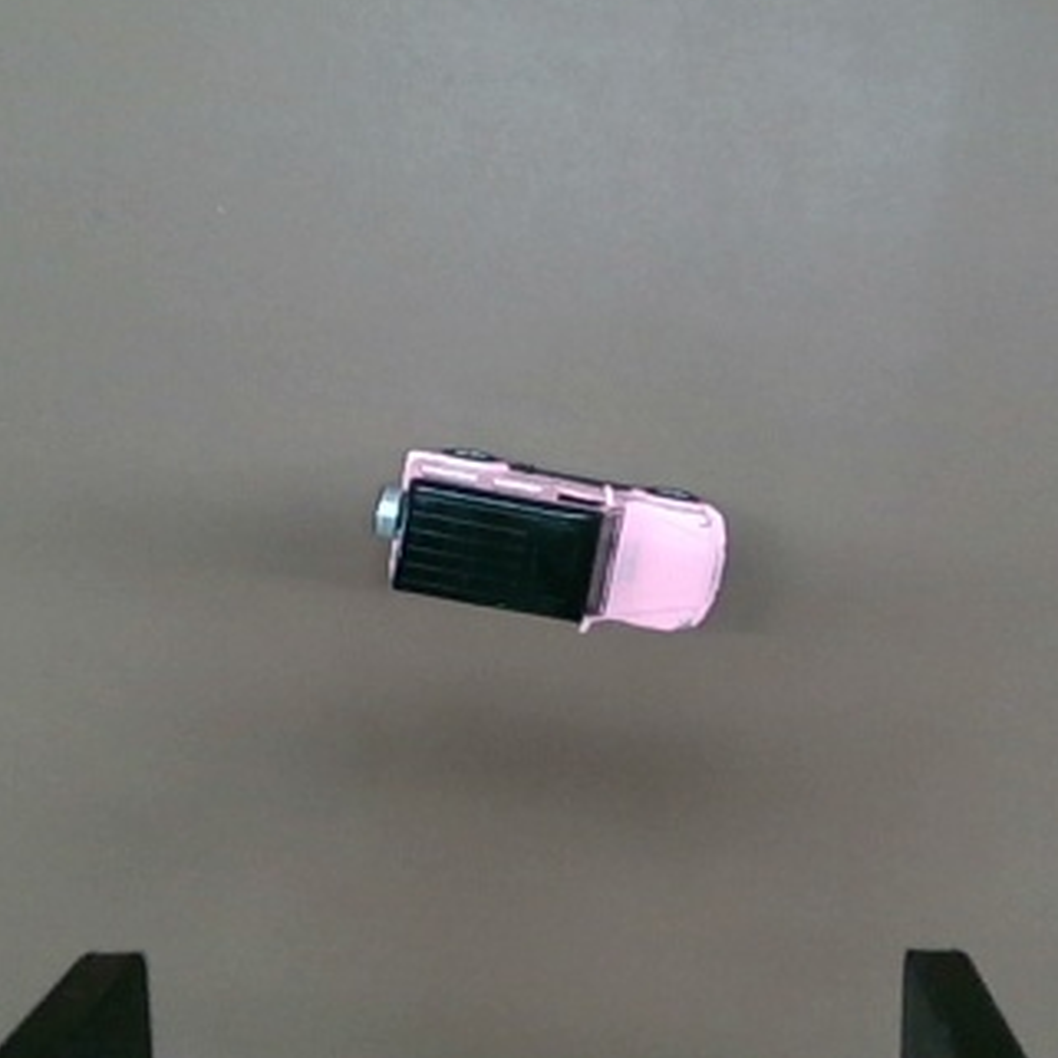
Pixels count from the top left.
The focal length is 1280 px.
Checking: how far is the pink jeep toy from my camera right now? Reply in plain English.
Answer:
It's about 18.1 in away.
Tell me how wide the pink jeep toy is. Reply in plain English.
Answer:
Around 2.0 in, I'd say.
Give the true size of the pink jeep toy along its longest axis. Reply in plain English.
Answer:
I make the pink jeep toy about 5.2 in.
